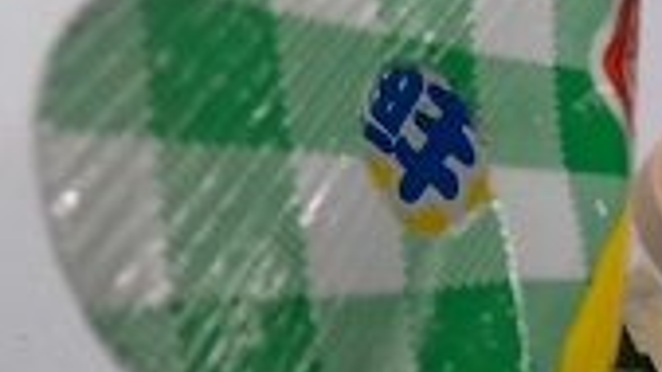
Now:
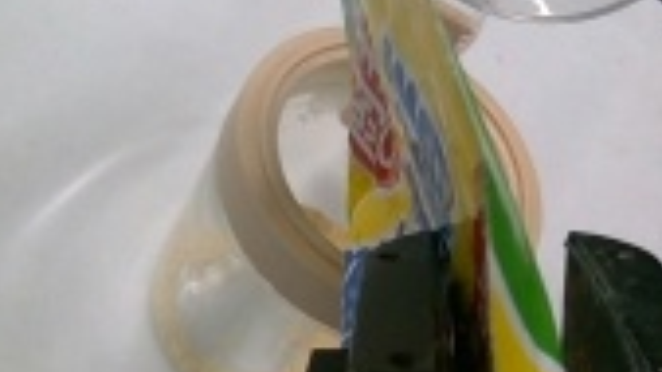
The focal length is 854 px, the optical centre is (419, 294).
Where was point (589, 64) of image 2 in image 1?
out of view
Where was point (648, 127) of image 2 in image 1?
out of view
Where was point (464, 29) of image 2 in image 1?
out of view
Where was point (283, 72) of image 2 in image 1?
out of view
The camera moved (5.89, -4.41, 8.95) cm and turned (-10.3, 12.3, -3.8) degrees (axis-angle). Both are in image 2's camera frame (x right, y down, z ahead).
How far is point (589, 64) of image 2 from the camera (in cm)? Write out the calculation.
Same point in image 1: out of view, so can't triangulate
Estimated depth ≈ 40.0 cm
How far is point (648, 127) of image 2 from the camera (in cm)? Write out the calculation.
Same point in image 1: out of view, so can't triangulate
Estimated depth ≈ 40.2 cm
